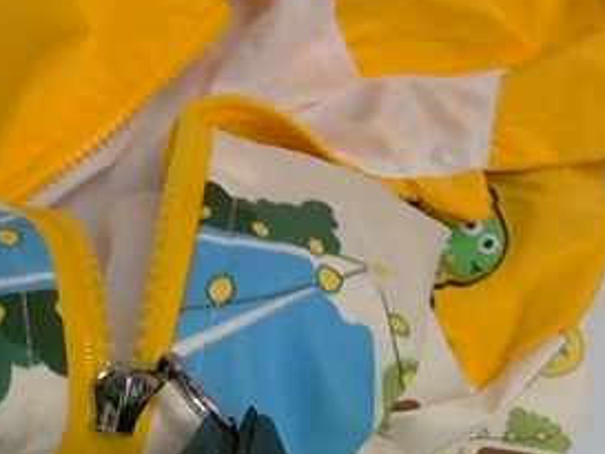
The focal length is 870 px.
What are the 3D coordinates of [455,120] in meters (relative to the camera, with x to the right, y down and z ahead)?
(0.056, -0.038, 0.328)

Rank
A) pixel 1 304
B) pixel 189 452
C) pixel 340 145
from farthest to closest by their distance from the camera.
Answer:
pixel 340 145 > pixel 1 304 > pixel 189 452

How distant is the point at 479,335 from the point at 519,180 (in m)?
0.061

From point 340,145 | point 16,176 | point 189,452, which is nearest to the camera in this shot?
point 189,452

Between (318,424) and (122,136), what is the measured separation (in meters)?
0.160

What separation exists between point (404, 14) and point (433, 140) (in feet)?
0.165

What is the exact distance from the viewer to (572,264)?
336 millimetres

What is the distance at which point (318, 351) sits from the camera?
6.51 inches

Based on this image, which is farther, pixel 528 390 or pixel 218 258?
pixel 528 390

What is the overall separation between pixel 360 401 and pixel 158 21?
18.0cm

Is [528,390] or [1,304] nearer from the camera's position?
[1,304]

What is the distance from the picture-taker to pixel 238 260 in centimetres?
16.6

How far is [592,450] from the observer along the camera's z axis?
0.381 metres

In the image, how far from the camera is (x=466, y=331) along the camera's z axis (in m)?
0.328

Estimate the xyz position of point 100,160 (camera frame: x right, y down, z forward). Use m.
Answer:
(-0.066, -0.021, 0.285)

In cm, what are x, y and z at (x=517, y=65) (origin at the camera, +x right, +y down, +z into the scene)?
(8.3, -6.1, 34.6)

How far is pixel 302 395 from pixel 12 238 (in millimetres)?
59

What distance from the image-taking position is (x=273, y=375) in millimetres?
158

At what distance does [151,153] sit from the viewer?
11.93 inches

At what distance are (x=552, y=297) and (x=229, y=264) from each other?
203 mm

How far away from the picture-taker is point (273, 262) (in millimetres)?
171

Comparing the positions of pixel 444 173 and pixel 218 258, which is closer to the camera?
pixel 218 258

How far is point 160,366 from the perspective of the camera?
14.5 cm
